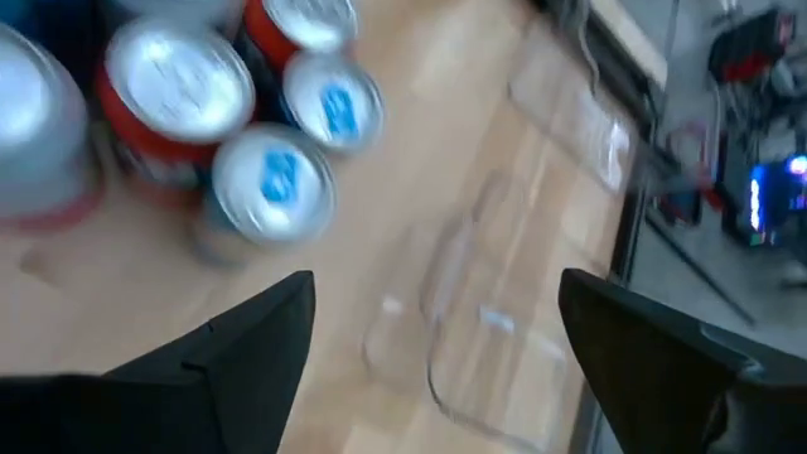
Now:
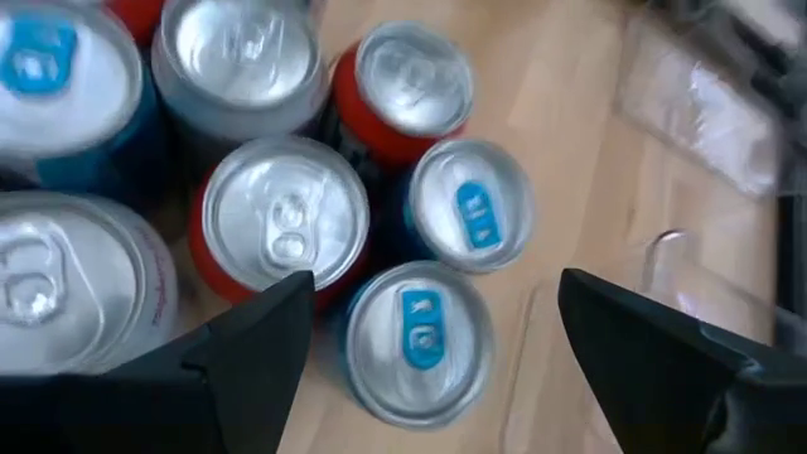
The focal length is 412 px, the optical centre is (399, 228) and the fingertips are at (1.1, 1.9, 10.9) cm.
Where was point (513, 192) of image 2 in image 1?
[371, 103]
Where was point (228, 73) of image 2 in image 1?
out of view
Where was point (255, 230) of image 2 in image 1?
[156, 83]
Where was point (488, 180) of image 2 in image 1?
[353, 93]
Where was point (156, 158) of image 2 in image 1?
[75, 15]
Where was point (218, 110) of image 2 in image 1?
out of view
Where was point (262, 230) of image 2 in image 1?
[162, 85]
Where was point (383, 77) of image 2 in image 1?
out of view
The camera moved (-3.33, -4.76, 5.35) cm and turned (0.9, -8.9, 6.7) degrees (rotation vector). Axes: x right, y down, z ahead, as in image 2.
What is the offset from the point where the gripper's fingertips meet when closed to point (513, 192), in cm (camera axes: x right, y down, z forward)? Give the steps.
Match in image 1: (371, 103)
Lens distortion: small
Corrected for the turn = (371, 103) rotated by (-0.9, 8.9, -6.7) degrees = (421, 111)
Parallax in x = 421 - 513 = -92 px
Pixels from centre = 421 - 399 = 22 px
Depth = (focal length × move right - pixels from centre × move ahead) / parallax = (412 × (-3.33) - 22 × 5.35) / (-92) = (-1371.96 - 117.7) / (-92) = -1489.66 / (-92) = 16.2 cm
Right of the camera = (x - centre x) × depth / focal length = (513 - 399) × 16.2 / 412 = 4.5 cm
Down from the camera = (y - centre y) × depth / focal length = (192 - 228) × 16.2 / 412 = -1.4 cm
Offset = (right, down, depth) - fingertips = (4.5, -1.4, 16.2) - (1.1, 1.9, 10.9) = (3.4, -3.3, 5.3) cm
Between the fingers? no
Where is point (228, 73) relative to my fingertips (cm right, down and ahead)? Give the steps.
Match in image 1: out of view, so can't triangulate
Estimated depth ≈ 14.6 cm
Right of the camera = (x - centre x) × depth / focal length = (228 - 399) × 14.6 / 412 = -6.1 cm
Down from the camera = (y - centre y) × depth / focal length = (73 - 228) × 14.6 / 412 = -5.5 cm
Offset = (right, down, depth) - fingertips = (-6.1, -5.5, 14.6) - (1.1, 1.9, 10.9) = (-7.2, -7.4, 3.7) cm
Between the fingers? no
